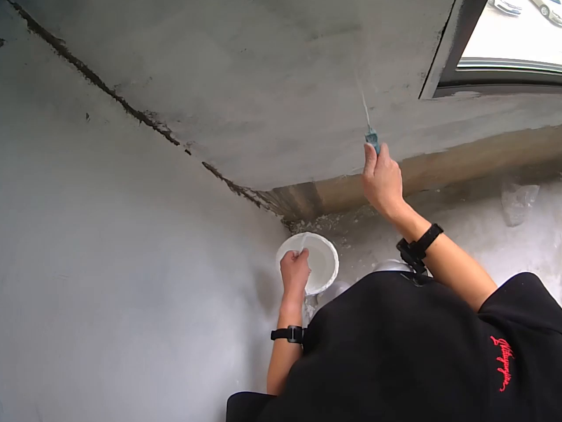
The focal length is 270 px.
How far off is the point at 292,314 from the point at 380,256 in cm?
114.5

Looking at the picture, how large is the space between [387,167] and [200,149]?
42.5cm

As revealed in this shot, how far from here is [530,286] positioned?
230 millimetres

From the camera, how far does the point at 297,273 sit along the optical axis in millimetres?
570

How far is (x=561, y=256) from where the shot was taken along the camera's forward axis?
3.606 feet

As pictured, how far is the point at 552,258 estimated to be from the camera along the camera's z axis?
111.3cm

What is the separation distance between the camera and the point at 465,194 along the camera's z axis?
137.5 centimetres

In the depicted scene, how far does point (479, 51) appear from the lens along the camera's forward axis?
1.730 feet

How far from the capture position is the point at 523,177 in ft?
4.02

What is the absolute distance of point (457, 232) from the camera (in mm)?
1223

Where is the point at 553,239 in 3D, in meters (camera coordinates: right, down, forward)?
(1.855, 0.180, 1.136)

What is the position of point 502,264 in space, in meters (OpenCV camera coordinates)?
(1.328, 0.323, 1.207)

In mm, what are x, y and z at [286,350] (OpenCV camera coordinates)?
(0, 271, 478)

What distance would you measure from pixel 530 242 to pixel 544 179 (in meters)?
0.53

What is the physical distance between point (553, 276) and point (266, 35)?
215.0 cm

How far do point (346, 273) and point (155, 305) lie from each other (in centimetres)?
124.8

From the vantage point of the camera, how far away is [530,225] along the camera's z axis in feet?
4.01
